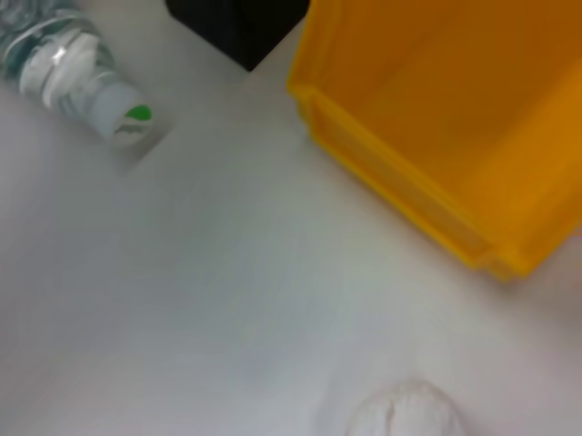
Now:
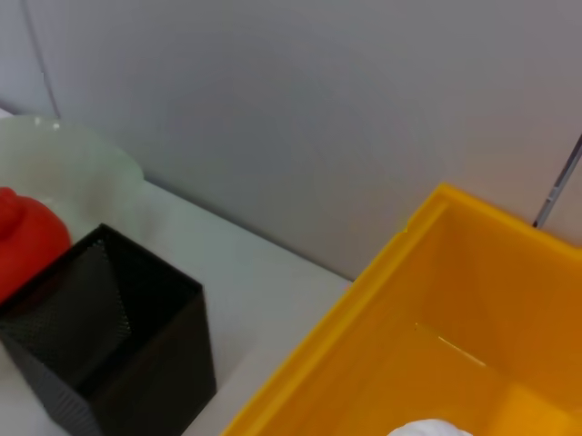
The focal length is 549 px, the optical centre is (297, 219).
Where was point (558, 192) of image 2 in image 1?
out of view
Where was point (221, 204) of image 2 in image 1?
out of view
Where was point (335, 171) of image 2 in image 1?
out of view
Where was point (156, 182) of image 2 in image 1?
out of view
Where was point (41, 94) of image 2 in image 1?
out of view
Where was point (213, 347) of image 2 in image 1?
out of view
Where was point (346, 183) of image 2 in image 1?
out of view
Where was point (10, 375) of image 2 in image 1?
out of view
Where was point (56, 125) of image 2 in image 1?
out of view
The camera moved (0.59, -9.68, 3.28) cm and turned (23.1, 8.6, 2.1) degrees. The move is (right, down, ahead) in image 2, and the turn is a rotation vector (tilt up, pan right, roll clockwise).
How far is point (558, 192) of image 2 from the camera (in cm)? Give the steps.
In image 1: out of view, so can't triangulate
Depth ≈ 28.5 cm
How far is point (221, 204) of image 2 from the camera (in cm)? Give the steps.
In image 1: out of view, so can't triangulate
Depth ≈ 45.0 cm
